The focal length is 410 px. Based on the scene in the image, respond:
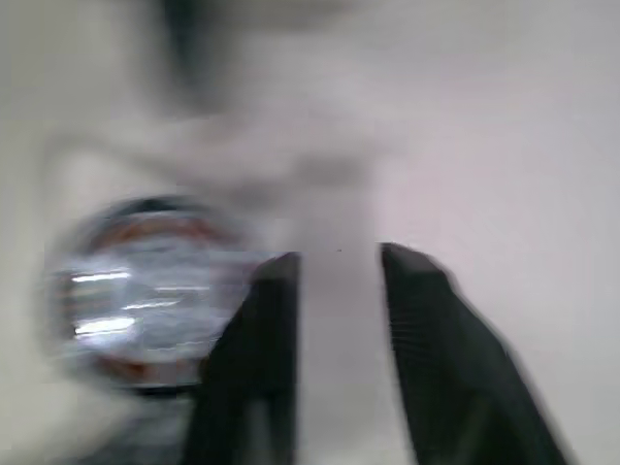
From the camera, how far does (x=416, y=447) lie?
0.07m

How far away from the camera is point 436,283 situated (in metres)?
0.08

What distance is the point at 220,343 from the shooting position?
0.07 metres

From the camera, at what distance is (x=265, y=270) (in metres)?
0.09
